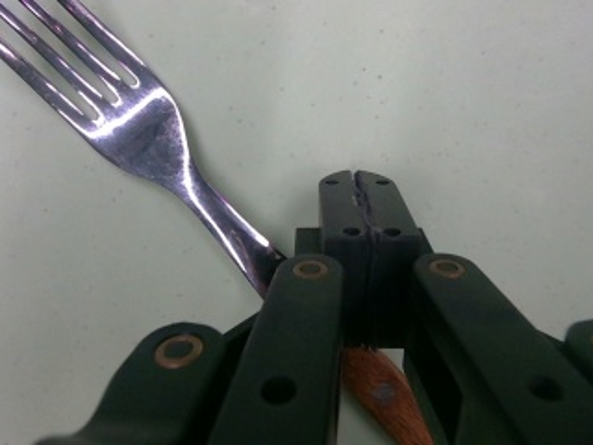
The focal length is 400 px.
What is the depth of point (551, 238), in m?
0.120
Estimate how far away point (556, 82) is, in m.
0.115
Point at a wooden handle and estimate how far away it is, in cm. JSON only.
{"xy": [373, 377], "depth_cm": 10.4}
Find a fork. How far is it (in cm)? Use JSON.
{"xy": [125, 121], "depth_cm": 10.3}
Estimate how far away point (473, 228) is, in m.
0.117
